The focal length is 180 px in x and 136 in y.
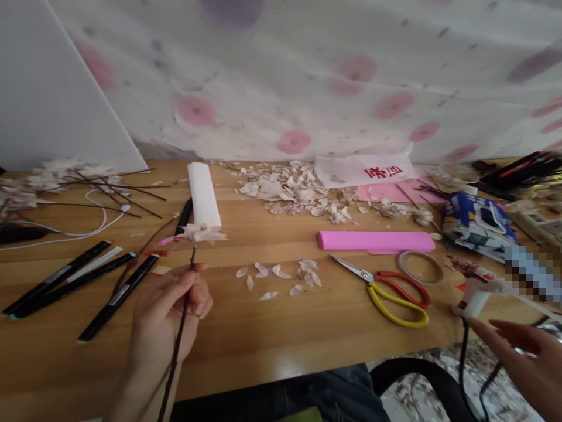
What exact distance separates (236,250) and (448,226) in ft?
1.61

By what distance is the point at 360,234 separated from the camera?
1.295 ft

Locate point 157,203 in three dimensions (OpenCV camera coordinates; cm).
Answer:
(-27.2, -2.1, 39.9)

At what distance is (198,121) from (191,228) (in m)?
0.37

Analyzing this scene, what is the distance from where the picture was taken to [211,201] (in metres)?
0.40

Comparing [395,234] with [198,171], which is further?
[198,171]

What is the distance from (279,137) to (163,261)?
1.522 ft

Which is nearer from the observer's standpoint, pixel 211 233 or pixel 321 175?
pixel 211 233

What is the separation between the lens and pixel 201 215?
36.4 centimetres

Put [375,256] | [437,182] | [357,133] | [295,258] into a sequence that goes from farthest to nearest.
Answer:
[437,182], [357,133], [375,256], [295,258]

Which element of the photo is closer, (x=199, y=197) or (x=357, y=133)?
(x=199, y=197)

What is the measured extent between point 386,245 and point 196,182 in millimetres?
464

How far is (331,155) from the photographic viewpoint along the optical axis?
0.59 meters

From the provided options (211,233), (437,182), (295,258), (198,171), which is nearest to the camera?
(211,233)

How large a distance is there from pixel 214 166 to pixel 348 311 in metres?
0.53

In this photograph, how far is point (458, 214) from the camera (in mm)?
447

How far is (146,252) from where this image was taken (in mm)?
322

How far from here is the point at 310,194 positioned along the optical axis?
0.46 metres

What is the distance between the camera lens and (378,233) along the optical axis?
400 millimetres

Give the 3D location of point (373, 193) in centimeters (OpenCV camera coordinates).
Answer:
(26.0, -6.4, 52.8)

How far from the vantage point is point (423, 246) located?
416 mm

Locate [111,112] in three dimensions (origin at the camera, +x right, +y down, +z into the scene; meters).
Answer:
(-0.313, -0.241, 0.332)

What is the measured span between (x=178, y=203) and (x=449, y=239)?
0.63 meters
